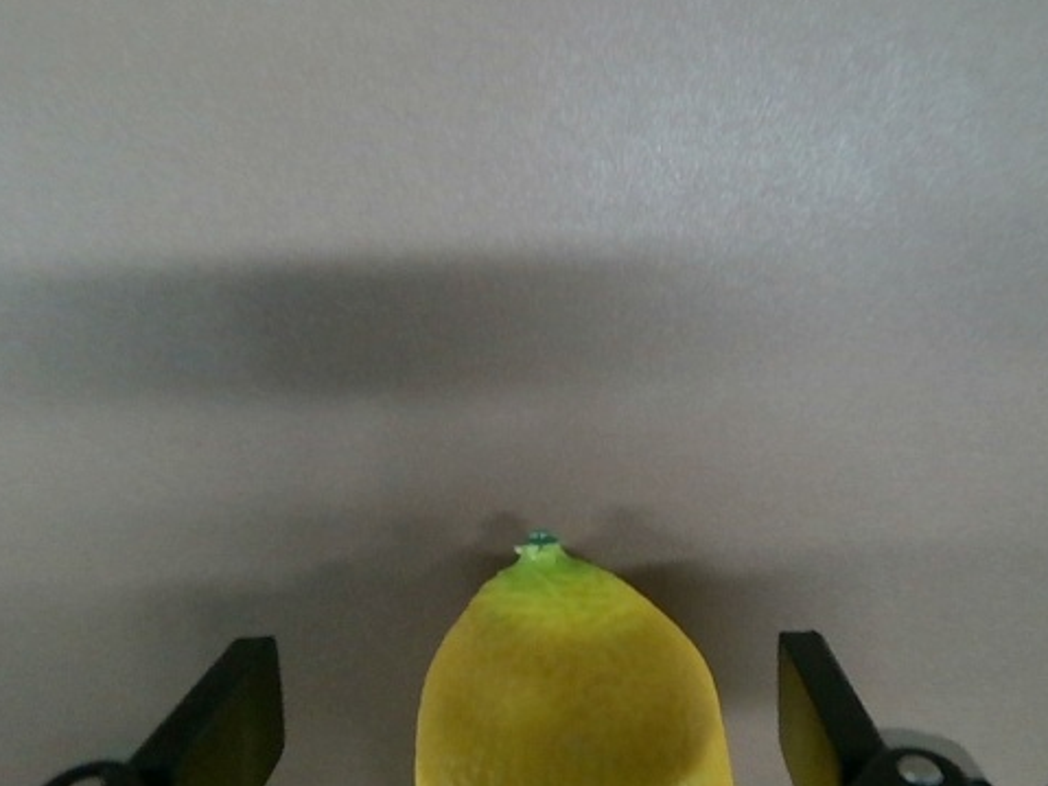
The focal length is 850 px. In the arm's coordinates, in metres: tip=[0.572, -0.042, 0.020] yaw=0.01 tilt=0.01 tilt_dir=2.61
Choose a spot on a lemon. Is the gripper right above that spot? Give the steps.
Lemon: at (572, 727)
Going straight down, the gripper lands at: (531, 646)
Error right in the picture ≈ 0.008 m
Error up in the picture ≈ 0.000 m
Picture right, in the arm's axes = (cos(yaw), sin(yaw)) = (cos(0.01), sin(0.01)) = (1.000, 0.010)
Picture up, in the arm's axes = (-sin(yaw), cos(yaw)) = (-0.010, 1.000)
Move = error right × picture right + error up × picture up = 0.008 × (1.000, 0.010) + 0.000 × (-0.010, 1.000) = (0.008, 0.000) m
New position = tip + move = (0.572, -0.042) + (0.008, 0.000) = (0.580, -0.042) m
Length of the move = √(0.008² + 0.000²) = 0.008 m
Lined up (within 0.02 m)? 0.008 < 0.02, so yes
